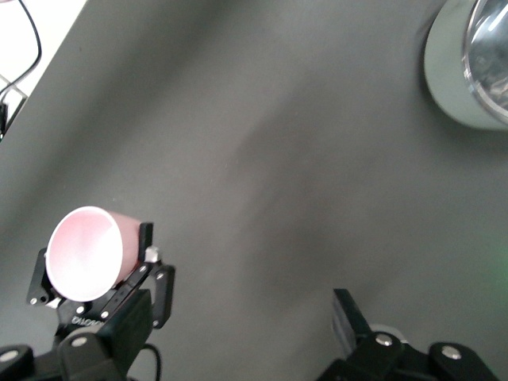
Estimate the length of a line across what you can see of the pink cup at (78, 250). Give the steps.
Actual size ≈ 7.7 cm
Edges: (49, 240), (132, 270)
Size in pixels = sqrt((132 - 49)^2 + (270 - 240)^2) = 88 px
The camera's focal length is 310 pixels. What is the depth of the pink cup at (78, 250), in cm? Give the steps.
Distance from the camera = focal length * actual size / size in pixels = 310 * 7.7 / 88 = 27.1 cm
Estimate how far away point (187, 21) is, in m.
0.53
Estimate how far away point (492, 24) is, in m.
0.39
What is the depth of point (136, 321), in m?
0.13
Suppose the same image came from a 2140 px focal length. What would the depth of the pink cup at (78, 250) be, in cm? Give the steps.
Distance from the camera = focal length * actual size / size in pixels = 2140 * 7.7 / 88 = 187.2 cm
